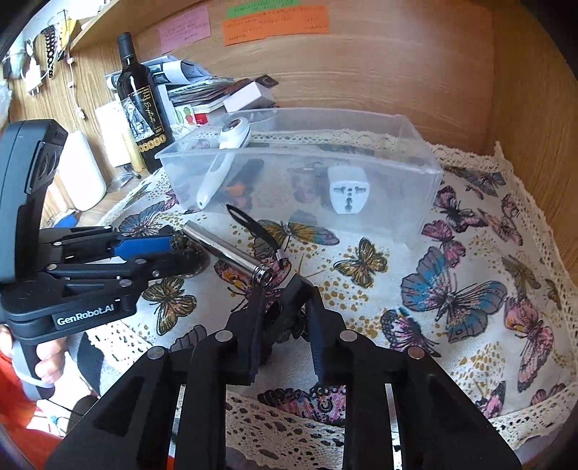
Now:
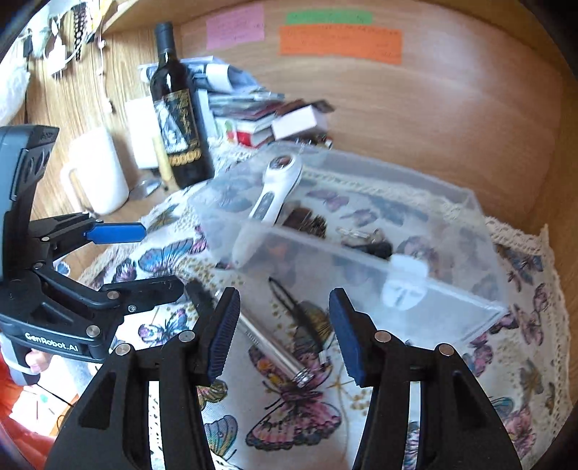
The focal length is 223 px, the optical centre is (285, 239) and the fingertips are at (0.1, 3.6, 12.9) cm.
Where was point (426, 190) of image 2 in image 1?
[370, 131]
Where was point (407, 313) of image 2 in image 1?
[360, 217]
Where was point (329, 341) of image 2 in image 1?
[285, 244]
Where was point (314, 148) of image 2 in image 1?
[262, 114]
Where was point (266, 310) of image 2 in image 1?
[227, 232]
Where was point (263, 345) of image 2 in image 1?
[226, 256]
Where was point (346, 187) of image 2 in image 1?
[295, 141]
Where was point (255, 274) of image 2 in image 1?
[217, 210]
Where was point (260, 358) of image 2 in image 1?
[224, 269]
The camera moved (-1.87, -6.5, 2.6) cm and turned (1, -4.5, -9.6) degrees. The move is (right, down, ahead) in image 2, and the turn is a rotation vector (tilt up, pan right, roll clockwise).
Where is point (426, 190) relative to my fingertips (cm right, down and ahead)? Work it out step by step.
In image 1: (370, 131)
Lens distortion: too large to triangulate
Depth by eye ≈ 24.6 cm
Right of the camera ≈ 18.7 cm
Down from the camera ≈ -6.5 cm
Offset = (right, down, depth) - fingertips = (18.7, -6.5, 24.6) - (0.1, 3.6, 12.9) = (18.6, -10.1, 11.7) cm
Between the fingers? no
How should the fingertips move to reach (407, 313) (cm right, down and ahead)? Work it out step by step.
In image 1: (360, 217)
Lens distortion: too large to triangulate
Depth by eye ≈ 13.6 cm
Right of the camera ≈ 8.8 cm
Down from the camera ≈ 5.3 cm
Offset = (right, down, depth) - fingertips = (8.8, 5.3, 13.6) - (0.1, 3.6, 12.9) = (8.7, 1.7, 0.7) cm
Between the fingers? no
